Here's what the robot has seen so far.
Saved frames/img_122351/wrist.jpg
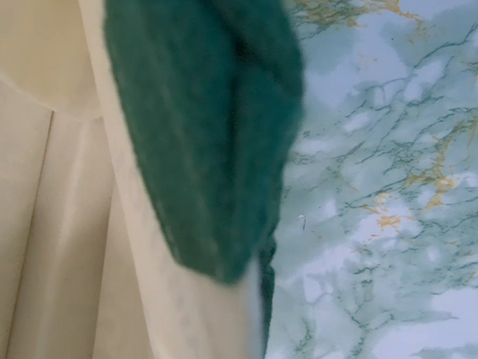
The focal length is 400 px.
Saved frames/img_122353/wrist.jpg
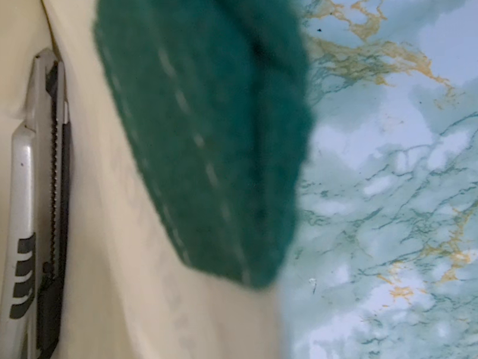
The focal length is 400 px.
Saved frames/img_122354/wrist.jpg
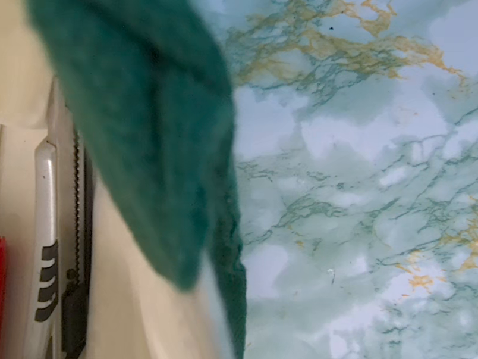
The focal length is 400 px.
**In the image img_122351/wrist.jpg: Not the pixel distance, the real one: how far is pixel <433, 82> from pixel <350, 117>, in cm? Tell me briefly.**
About 5.3 cm apart.

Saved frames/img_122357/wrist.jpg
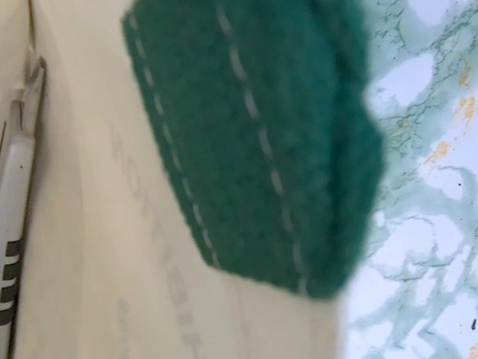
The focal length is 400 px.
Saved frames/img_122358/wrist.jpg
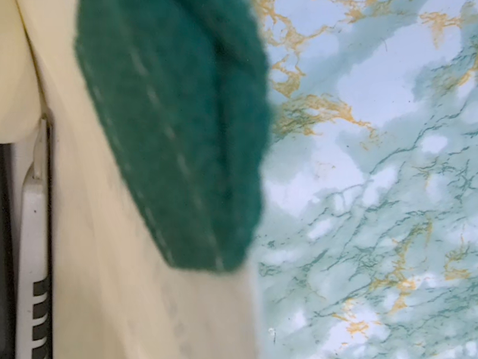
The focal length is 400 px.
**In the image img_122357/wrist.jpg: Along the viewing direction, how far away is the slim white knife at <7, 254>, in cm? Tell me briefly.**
The slim white knife at <7, 254> sits about 16.1 cm away.

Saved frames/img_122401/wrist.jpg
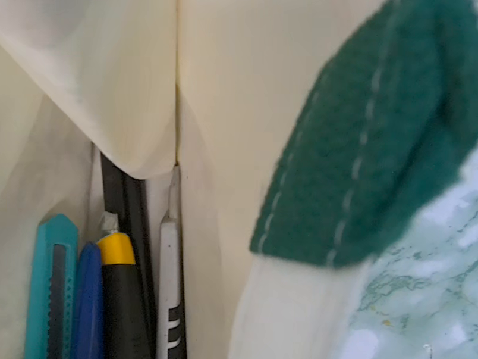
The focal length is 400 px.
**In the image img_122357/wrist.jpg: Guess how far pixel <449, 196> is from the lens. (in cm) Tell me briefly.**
About 26.3 cm from the camera.

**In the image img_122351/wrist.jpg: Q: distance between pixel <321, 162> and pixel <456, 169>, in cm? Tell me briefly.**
Roughly 8.1 cm in a straight line.

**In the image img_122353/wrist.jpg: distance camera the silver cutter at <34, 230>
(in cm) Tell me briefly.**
Approximately 19.6 cm.

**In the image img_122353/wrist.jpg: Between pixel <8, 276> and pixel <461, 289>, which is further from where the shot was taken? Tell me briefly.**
Pixel <461, 289> is more distant.

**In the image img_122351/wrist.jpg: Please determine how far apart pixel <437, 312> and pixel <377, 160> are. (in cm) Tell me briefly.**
Roughly 9.3 cm in a straight line.

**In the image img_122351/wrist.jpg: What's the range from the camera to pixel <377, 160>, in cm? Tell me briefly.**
Maybe 25.3 cm.

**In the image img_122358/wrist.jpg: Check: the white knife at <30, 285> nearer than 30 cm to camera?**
Yes

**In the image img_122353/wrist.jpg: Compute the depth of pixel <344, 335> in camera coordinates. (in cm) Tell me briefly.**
Close to 22.9 cm.

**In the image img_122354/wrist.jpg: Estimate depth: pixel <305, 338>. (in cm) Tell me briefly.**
Depth: 23.0 cm.

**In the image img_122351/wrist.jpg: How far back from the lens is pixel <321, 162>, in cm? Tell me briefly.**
Approximately 25.2 cm.

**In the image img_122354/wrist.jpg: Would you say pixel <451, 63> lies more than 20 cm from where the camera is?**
Yes

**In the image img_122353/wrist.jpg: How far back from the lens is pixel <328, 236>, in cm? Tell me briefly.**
Roughly 23.5 cm from the viewpoint.

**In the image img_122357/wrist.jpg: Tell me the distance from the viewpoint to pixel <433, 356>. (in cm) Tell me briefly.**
24.5 cm.

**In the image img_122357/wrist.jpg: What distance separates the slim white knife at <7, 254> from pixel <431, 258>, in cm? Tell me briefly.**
About 23.8 cm apart.

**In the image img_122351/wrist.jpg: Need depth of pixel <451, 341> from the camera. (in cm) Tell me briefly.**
It's roughly 23.9 cm from the lens.

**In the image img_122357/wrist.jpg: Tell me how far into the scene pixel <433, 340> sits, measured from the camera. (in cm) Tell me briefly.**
About 24.7 cm.

